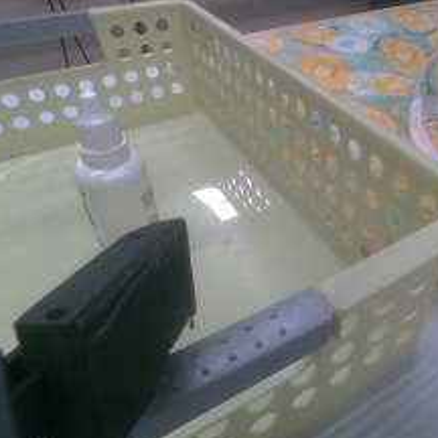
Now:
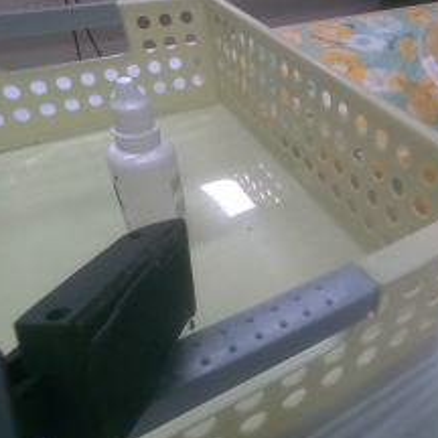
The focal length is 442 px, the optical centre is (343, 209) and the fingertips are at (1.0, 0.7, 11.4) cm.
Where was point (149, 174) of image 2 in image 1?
[118, 190]
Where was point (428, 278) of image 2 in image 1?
[400, 295]
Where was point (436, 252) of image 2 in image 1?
[400, 273]
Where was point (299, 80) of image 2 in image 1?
[273, 88]
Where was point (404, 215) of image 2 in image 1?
[380, 227]
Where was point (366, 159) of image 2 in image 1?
[340, 169]
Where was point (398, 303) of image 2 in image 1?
[368, 322]
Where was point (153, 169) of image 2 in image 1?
[121, 184]
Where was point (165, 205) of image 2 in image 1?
[136, 221]
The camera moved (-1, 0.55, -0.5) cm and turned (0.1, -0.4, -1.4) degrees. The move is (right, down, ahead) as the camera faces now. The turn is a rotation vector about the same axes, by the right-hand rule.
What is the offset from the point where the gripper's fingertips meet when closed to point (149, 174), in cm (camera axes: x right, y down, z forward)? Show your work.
In image 1: (118, 190)
Lens distortion: small
Without the rotation = (118, 190) rotated by (-0.1, 0.4, 1.4) degrees = (122, 185)
Shift in x = 122 - 149 = -27 px
Pixels from centre = 122 - 343 = -221 px
Depth = (focal length · move right - pixels from centre · move ahead) / shift = (442 · (-1) - (-221) · (-0.5)) / (-27) = (-442 - 110.5) / (-27) = -552.5 / (-27) = 20.5 cm
Right of the camera = (x - centre x) · depth / focal length = (149 - 343) · 20.5 / 442 = -9.0 cm
Down from the camera = (y - centre y) · depth / focal length = (174 - 209) · 20.5 / 442 = -1.6 cm
Offset = (right, down, depth) - fingertips = (-9.0, -1.6, 20.5) - (1.0, 0.7, 11.4) = (-10.0, -2.3, 9.1) cm
Between the fingers? no
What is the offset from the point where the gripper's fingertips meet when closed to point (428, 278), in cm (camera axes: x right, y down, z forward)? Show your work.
In image 1: (400, 295)
Lens distortion: small
Without the rotation = (400, 295) rotated by (-0.1, 0.4, 1.4) degrees = (401, 297)
Shift in x = 401 - 428 = -27 px
Pixels from centre = 401 - 343 = 58 px
Depth = (focal length · move right - pixels from centre · move ahead) / shift = (442 · (-1) - 58 · (-0.5)) / (-27) = (-442 - (-29)) / (-27) = -413 / (-27) = 15.3 cm
Right of the camera = (x - centre x) · depth / focal length = (428 - 343) · 15.3 / 442 = 2.9 cm
Down from the camera = (y - centre y) · depth / focal length = (278 - 209) · 15.3 / 442 = 2.4 cm
Offset = (right, down, depth) - fingertips = (2.9, 2.4, 15.3) - (1.0, 0.7, 11.4) = (1.9, 1.7, 3.9) cm
Between the fingers? no
